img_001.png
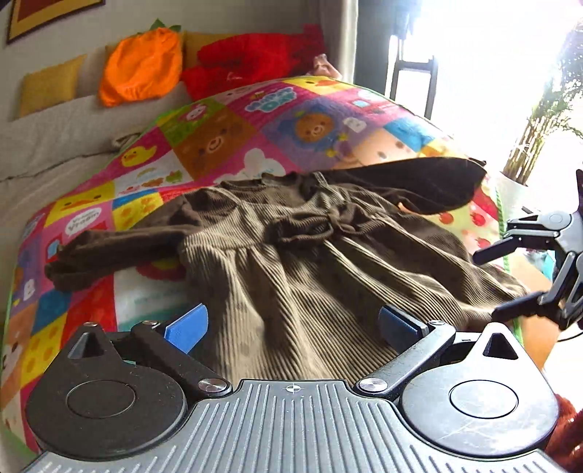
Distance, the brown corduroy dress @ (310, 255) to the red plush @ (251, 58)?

around 35.0 inches

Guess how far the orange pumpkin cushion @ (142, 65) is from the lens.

around 32.8 inches

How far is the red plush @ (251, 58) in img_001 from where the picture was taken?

around 33.1 inches

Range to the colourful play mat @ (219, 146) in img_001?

around 24.6 inches

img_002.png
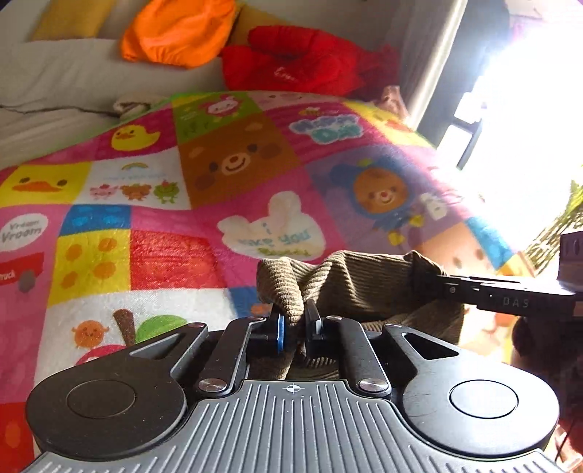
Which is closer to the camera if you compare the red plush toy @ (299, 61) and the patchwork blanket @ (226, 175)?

the patchwork blanket

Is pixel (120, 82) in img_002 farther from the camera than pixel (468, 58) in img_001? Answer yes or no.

no

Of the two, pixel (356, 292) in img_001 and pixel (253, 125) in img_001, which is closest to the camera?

pixel (356, 292) in img_001

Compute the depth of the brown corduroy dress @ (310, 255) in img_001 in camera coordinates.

around 12.2 inches

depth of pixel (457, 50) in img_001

around 72.3 inches

